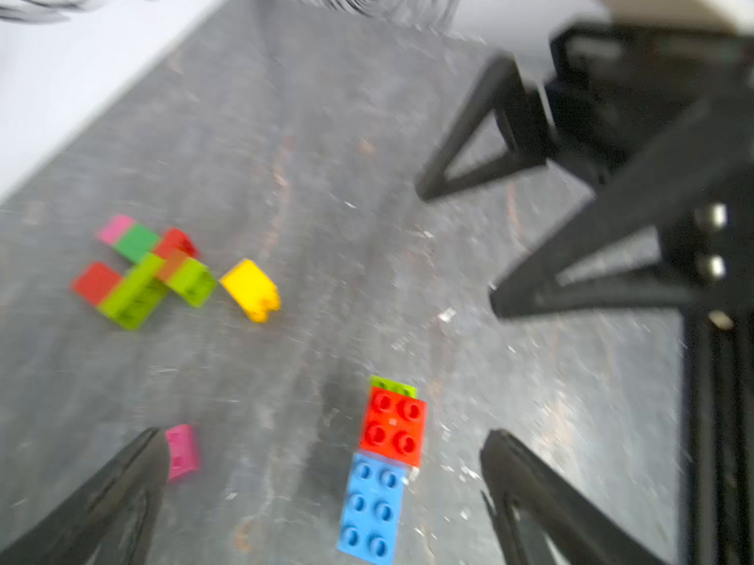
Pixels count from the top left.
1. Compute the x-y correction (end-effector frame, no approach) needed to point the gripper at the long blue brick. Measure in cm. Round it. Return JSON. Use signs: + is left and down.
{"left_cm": -3, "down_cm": 13}
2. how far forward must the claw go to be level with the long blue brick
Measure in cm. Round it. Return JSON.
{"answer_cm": 6}
